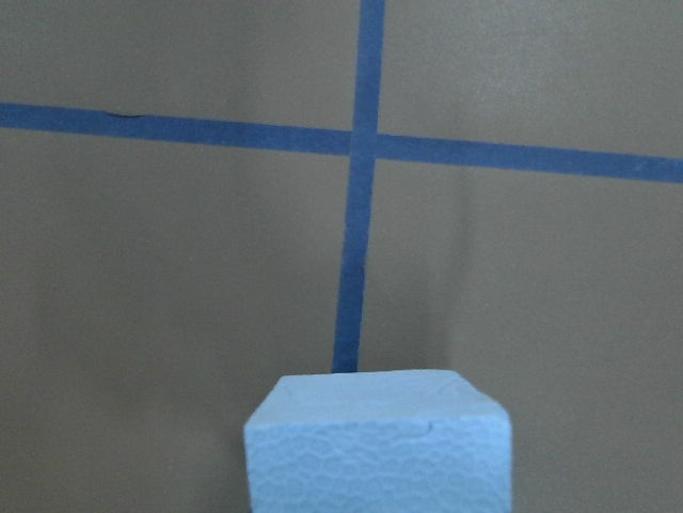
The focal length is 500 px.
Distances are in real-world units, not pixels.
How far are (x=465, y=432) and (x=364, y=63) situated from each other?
143 millimetres

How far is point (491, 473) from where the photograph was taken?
112 mm

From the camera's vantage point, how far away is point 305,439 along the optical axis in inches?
4.43

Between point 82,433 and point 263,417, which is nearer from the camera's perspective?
point 263,417

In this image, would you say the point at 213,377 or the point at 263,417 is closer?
the point at 263,417

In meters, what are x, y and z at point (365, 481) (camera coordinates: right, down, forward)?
(0.005, 0.051, 0.113)

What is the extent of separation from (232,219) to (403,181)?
0.225 ft

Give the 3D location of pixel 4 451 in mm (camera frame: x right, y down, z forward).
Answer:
(-129, 74, 188)

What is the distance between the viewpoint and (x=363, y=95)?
19.4 centimetres

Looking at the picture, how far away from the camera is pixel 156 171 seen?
0.632ft

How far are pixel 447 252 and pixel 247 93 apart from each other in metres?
0.10

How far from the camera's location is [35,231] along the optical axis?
0.19 m

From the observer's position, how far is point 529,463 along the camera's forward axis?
189 mm

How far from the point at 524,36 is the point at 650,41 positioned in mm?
51

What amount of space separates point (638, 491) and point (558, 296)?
0.264 feet

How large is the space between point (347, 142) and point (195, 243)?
2.78 inches

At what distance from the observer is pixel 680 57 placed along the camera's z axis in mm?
196

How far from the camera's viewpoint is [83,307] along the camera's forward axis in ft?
0.62

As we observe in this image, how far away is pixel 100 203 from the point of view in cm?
19.2

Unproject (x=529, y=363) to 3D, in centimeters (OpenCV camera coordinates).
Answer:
(7.3, 4.1, 19.1)

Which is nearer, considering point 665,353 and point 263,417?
point 263,417
